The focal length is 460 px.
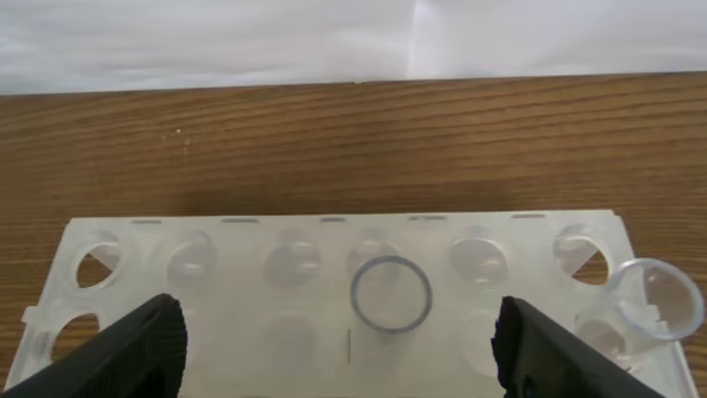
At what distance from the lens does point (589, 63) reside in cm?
28.5

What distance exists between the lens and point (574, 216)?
14.3 cm

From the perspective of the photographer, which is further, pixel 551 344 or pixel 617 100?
pixel 617 100

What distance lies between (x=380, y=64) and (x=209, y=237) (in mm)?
182

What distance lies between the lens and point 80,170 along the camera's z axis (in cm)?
27.0

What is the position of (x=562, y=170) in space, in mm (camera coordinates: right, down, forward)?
(118, -16, 259)

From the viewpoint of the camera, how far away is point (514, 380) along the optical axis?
0.285 ft

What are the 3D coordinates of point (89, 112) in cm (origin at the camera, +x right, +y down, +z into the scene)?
(-17.6, -5.8, 29.4)

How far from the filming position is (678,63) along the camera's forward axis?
286 mm

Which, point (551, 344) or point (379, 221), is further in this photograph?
point (379, 221)

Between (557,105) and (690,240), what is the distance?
0.10 meters

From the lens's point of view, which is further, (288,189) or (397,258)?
(288,189)

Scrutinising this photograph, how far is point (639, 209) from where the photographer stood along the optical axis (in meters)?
0.25

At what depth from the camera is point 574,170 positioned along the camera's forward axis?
0.26 meters

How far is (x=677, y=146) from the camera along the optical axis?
0.868 feet

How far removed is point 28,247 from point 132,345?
0.22 meters

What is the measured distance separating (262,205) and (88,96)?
0.517 ft

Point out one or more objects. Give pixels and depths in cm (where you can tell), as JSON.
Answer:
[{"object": "clear test tube", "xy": [391, 297]}, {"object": "white rack", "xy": [313, 348], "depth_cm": 13.0}]
